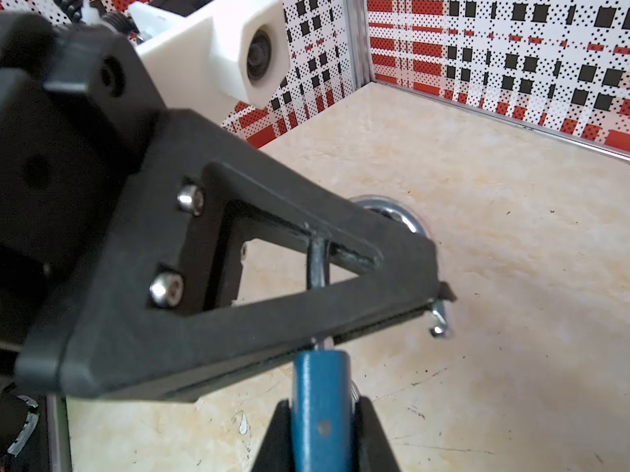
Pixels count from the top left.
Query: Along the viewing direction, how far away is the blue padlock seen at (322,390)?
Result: Approx. 7.4 cm.
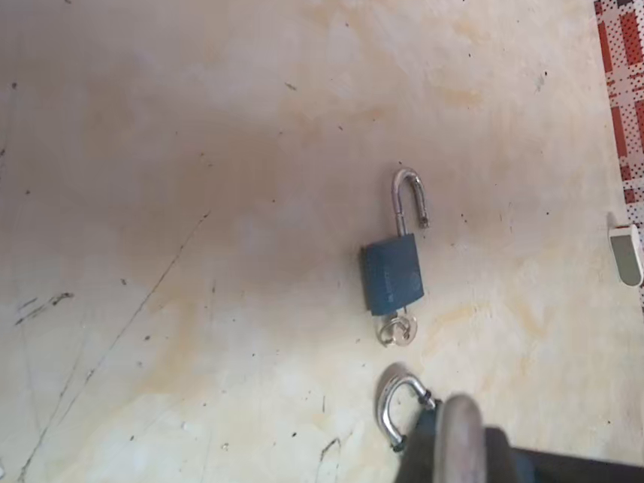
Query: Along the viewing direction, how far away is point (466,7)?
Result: Approx. 36.5 cm.
